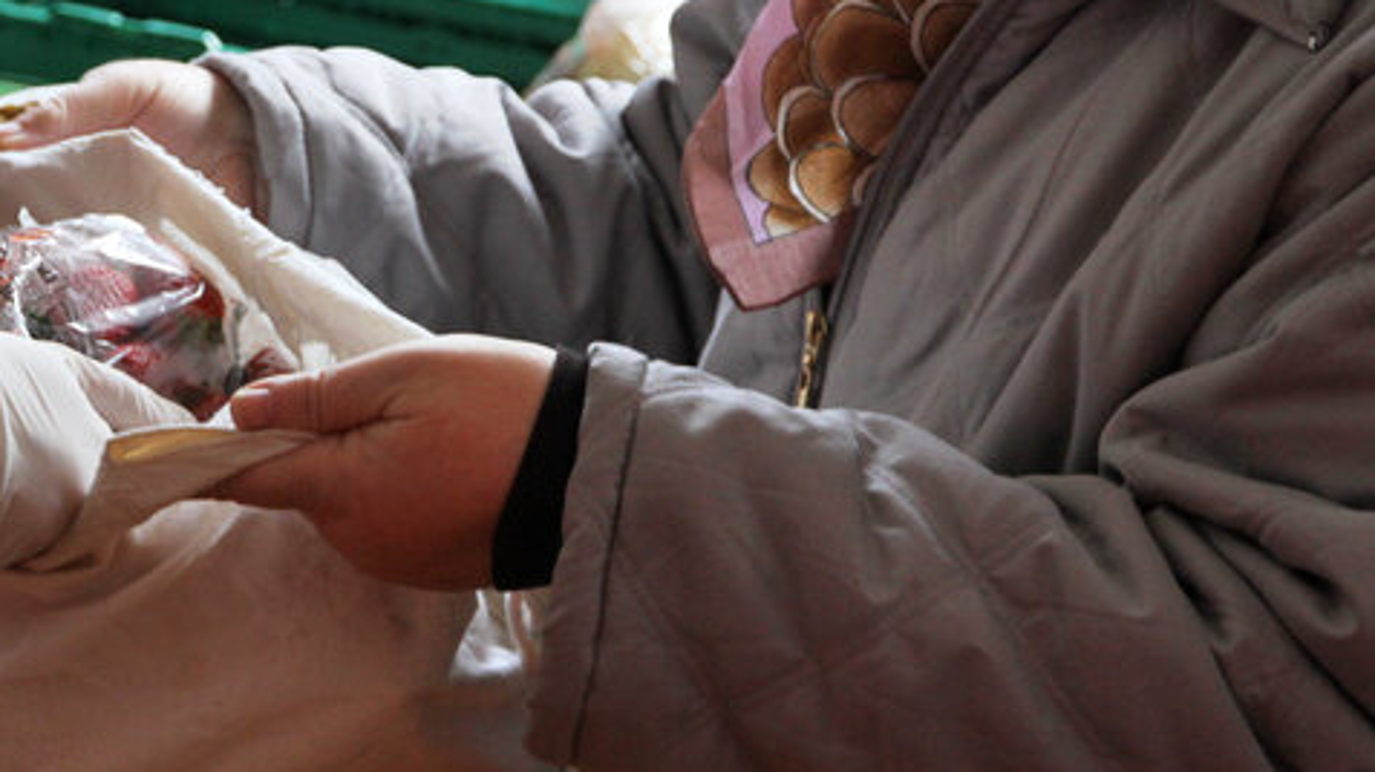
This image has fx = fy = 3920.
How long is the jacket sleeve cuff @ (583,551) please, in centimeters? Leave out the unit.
15
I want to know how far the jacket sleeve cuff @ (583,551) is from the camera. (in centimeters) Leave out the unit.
143
